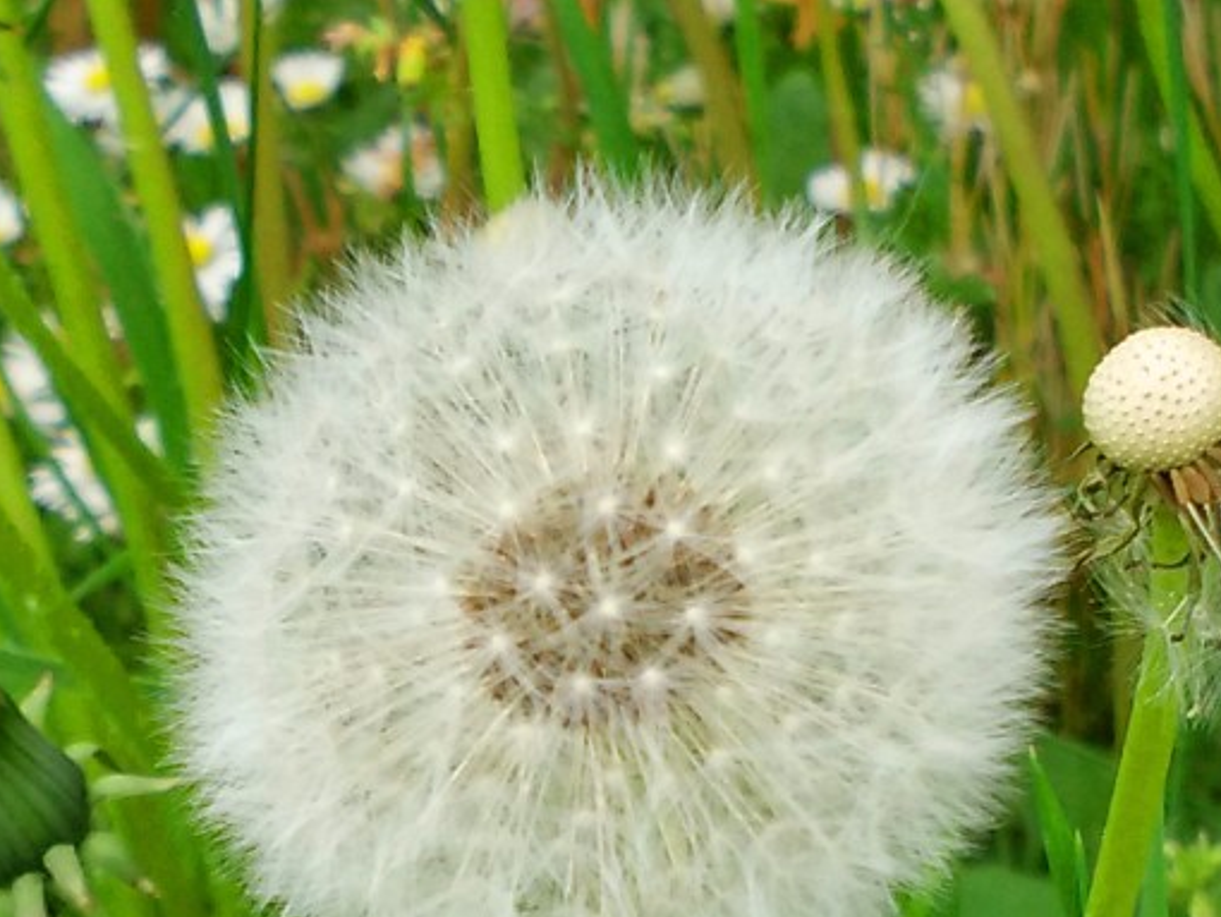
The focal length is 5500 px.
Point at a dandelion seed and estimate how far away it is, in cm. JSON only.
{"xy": [616, 604], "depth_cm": 32.2}
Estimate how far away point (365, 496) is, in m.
0.33
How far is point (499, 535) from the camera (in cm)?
32.6
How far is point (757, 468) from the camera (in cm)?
32.5
